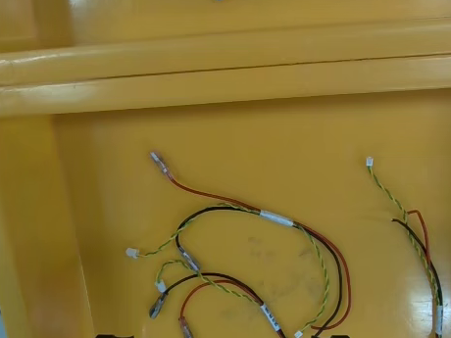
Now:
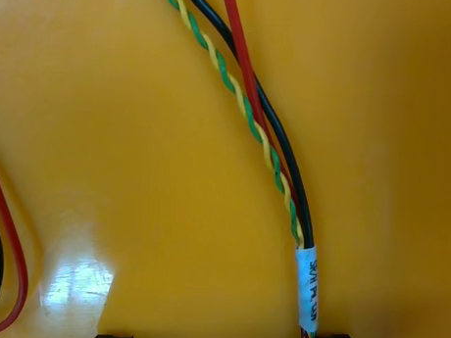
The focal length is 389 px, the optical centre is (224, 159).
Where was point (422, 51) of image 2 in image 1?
out of view
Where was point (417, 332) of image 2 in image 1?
out of view
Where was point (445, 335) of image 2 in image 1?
out of view
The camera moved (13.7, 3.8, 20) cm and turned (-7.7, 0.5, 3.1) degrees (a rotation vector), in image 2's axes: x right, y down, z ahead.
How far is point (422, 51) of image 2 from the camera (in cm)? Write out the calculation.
In image 1: out of view, so can't triangulate
Estimated depth ~ 7.1 cm
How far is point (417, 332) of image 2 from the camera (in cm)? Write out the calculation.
In image 1: out of view, so can't triangulate
Estimated depth ~ 9.6 cm
